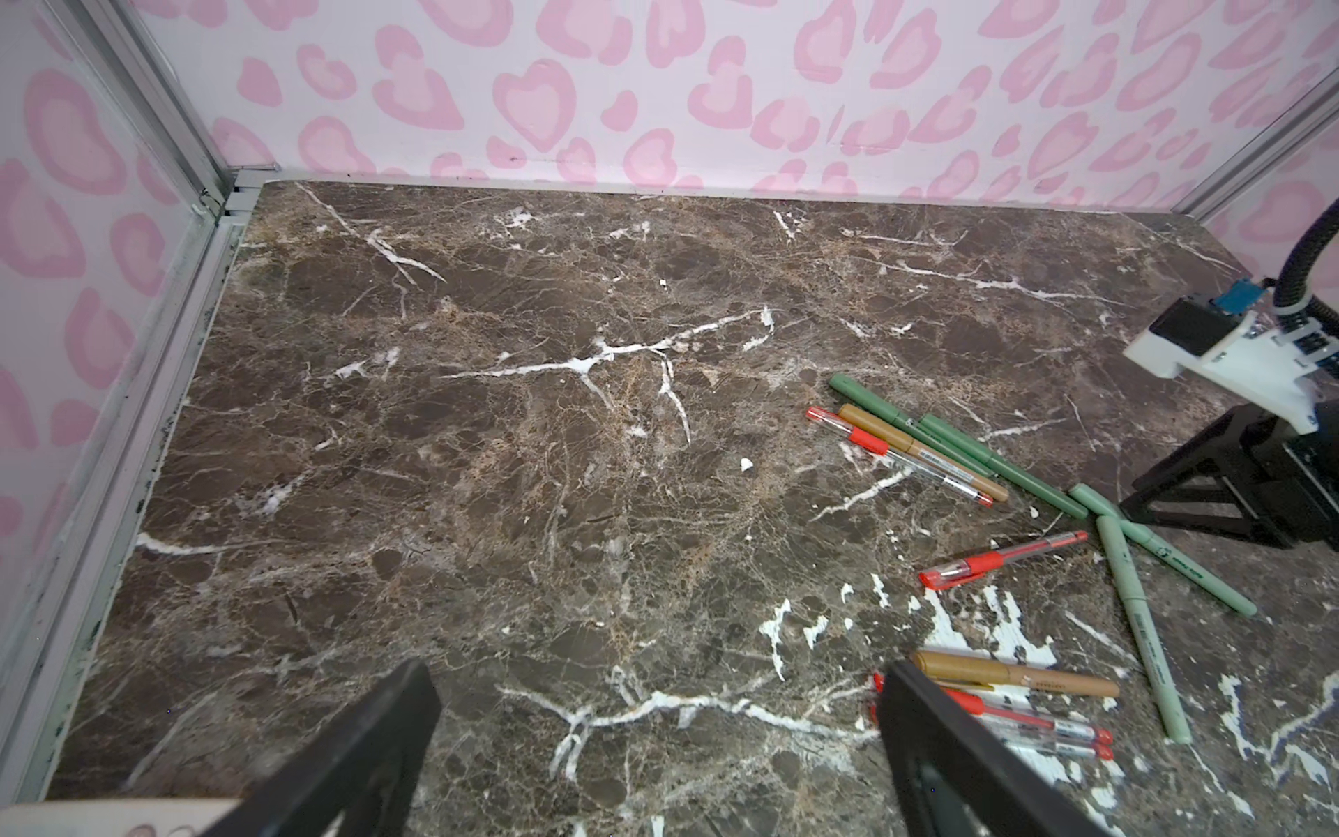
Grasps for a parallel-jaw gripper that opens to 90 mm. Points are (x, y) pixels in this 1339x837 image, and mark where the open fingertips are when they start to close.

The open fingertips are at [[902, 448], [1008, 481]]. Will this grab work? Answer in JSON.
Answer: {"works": false, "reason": "too_narrow"}

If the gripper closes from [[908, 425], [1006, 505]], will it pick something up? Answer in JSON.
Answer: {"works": false, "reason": "finger_hits_object"}

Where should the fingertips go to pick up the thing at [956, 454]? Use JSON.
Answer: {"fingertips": [[948, 513], [962, 421]]}

